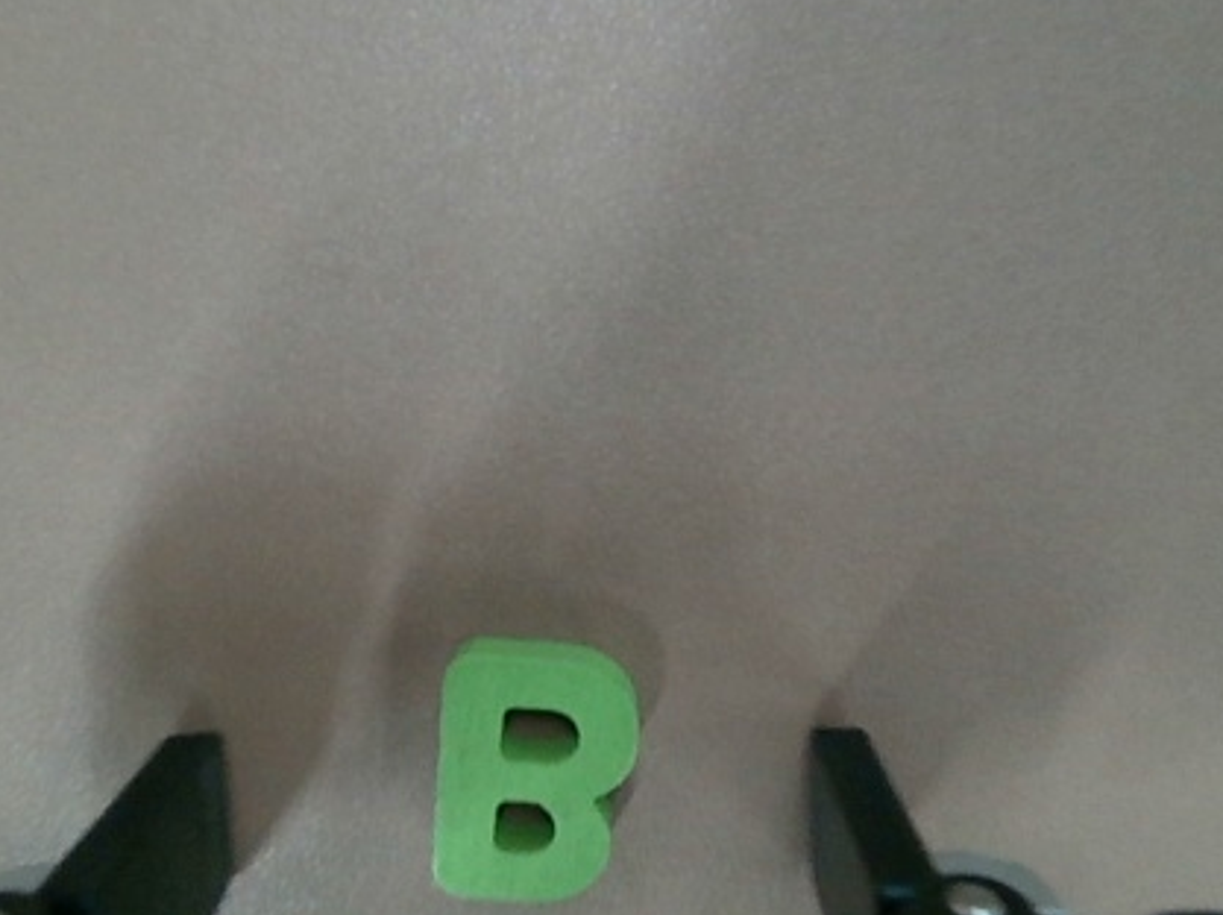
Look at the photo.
1. wondering how long the green letter @ column 538, row 758 is
(in inches)
1.2in
2. How wide does the green letter @ column 538, row 758 measure? (in inches)
0.9in
3. how far away is the green letter @ column 538, row 758 from the camera in this shot
(in inches)
5.5in
